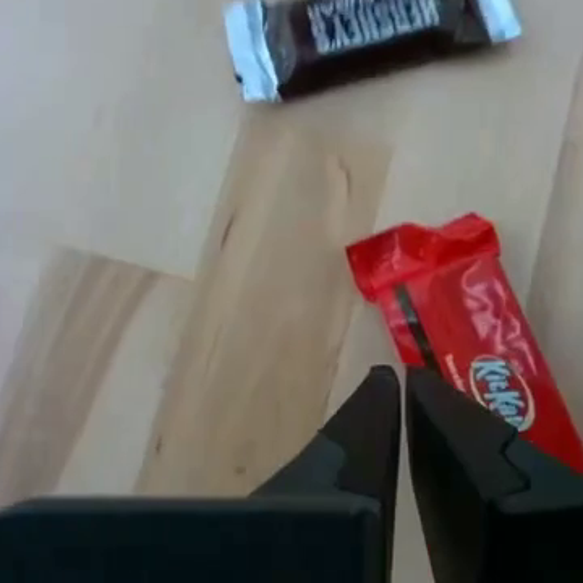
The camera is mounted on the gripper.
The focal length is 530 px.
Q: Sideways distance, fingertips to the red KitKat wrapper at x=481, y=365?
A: right: 2.0 centimeters
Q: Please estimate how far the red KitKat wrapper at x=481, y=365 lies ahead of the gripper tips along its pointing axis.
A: 1.4 centimeters
